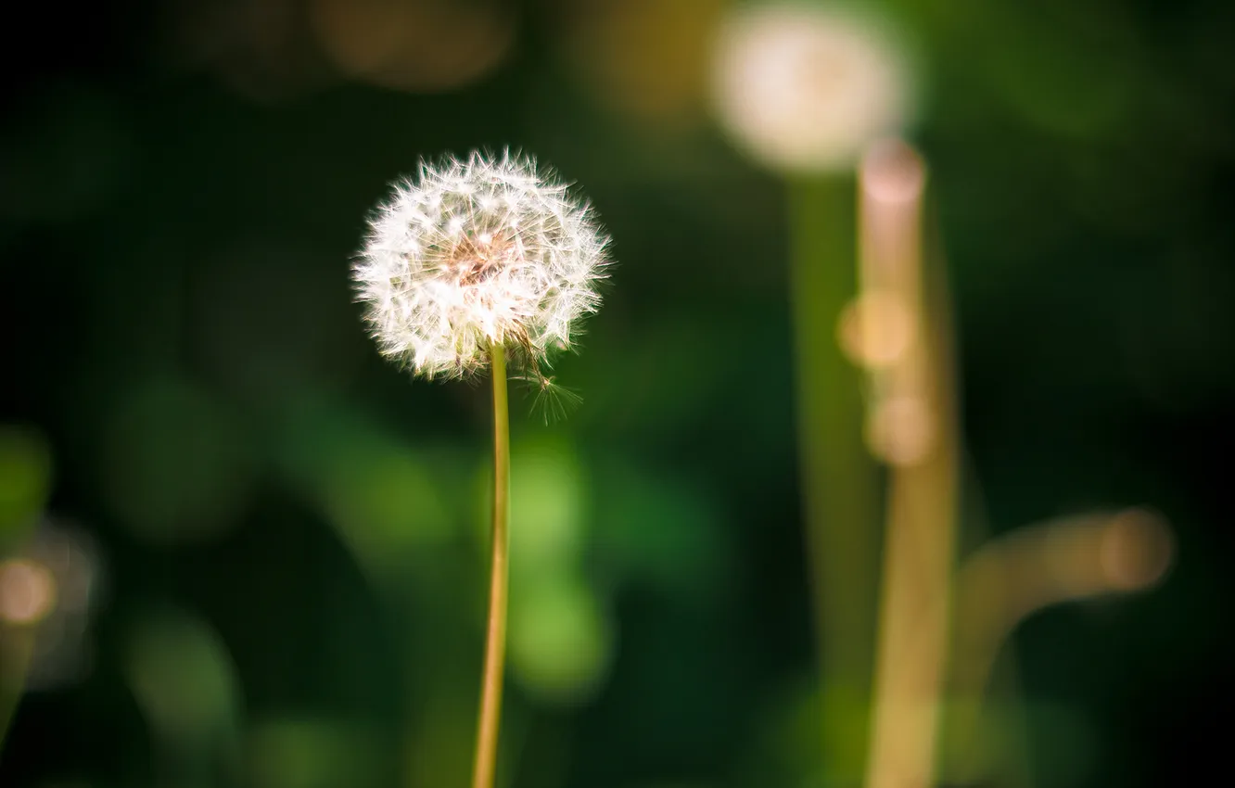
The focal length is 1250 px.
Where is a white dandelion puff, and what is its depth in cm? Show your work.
Location: (480, 266)
Endpoints: (362, 300), (602, 231)
Size in the image = sqrt((602 - 362)^2 + (300 - 231)^2) = 250 px
Real size: about 4.4 cm
Depth = focal length * real size / size in the image = 1250 * 4.4 / 250 = 22.0 cm
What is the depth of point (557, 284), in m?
0.221
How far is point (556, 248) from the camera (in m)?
0.223
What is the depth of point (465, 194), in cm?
22.6
